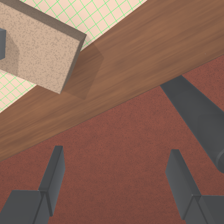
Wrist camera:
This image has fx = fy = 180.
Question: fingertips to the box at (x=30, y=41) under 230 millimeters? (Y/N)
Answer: Y

